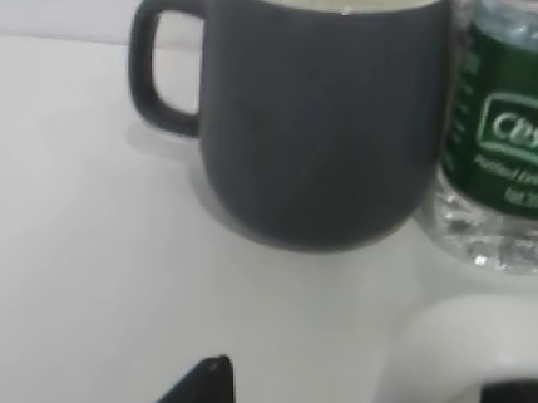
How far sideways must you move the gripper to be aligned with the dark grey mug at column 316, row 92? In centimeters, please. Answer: 1.1 cm to the left
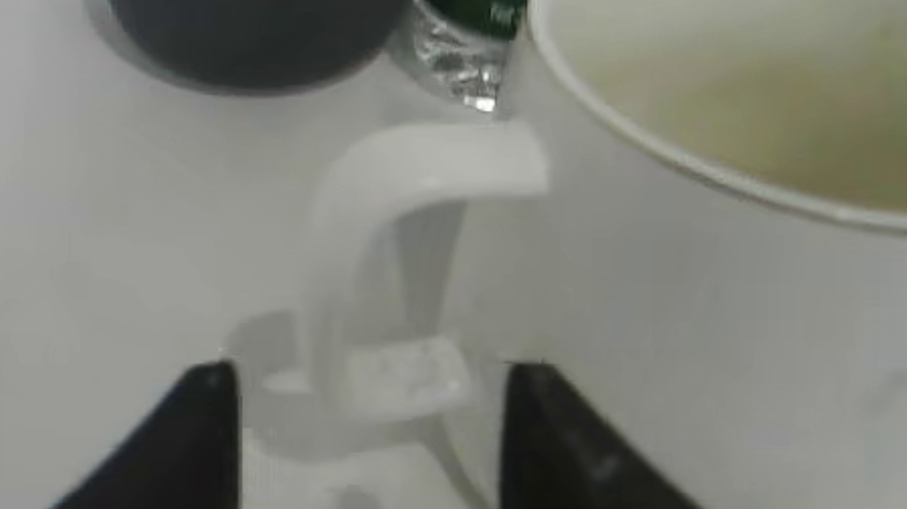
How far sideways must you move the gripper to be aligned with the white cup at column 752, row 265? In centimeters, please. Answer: 4.6 cm to the right
